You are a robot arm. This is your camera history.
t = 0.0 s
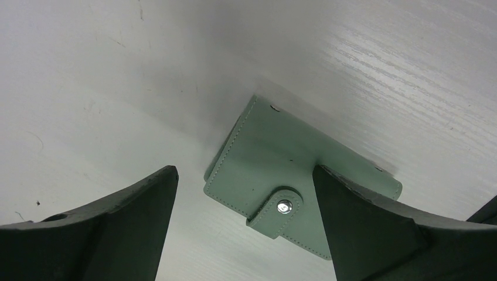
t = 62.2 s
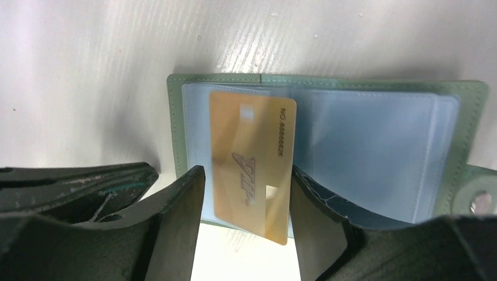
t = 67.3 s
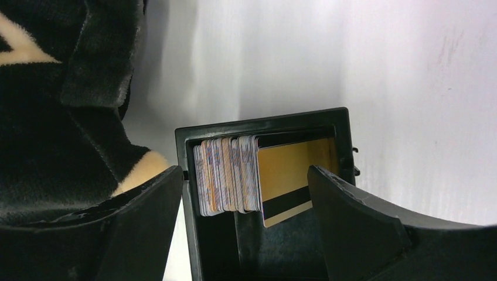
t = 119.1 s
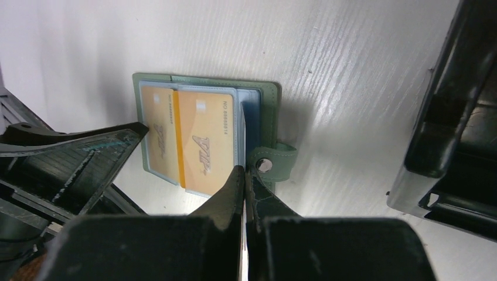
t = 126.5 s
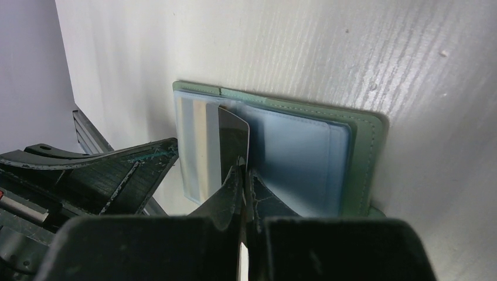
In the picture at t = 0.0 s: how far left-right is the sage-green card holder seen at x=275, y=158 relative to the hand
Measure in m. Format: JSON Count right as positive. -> {"right_m": 0.020}
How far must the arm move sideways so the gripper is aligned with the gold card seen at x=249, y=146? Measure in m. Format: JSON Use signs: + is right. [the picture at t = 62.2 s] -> {"right_m": 0.003}
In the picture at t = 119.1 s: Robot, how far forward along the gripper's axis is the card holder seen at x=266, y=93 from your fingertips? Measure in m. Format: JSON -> {"result_m": 0.055}
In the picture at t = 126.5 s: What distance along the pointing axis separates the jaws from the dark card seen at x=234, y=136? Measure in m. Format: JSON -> {"result_m": 0.020}
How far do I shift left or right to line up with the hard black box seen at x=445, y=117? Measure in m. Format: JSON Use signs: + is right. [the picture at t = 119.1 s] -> {"right_m": 0.049}
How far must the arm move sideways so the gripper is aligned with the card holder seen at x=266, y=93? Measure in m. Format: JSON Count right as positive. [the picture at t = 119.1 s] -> {"right_m": 0.015}
